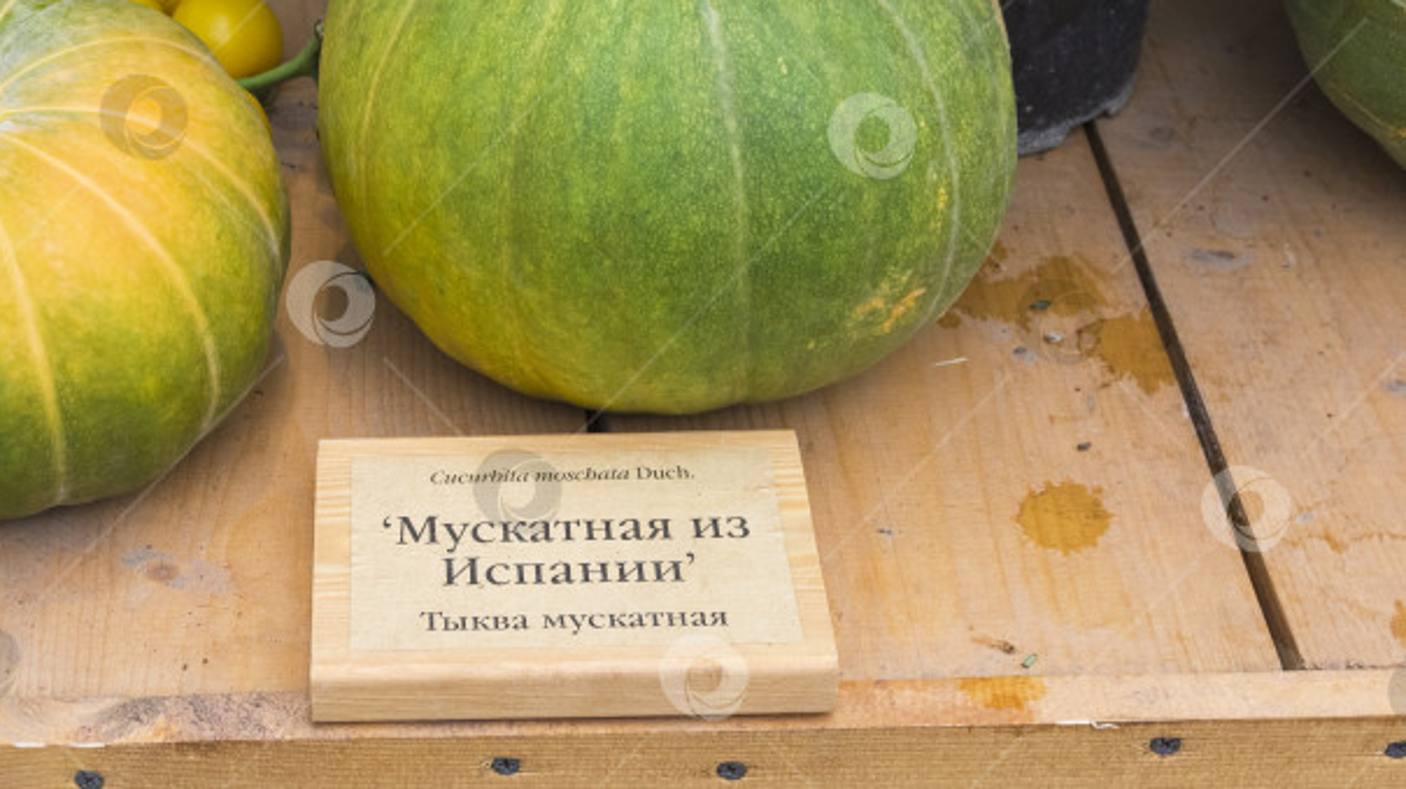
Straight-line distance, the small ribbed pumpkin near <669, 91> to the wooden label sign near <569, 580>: 15.1 centimeters.
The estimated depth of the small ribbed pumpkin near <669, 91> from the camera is 88.2 centimeters.
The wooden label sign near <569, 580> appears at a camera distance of 89.2 centimeters.
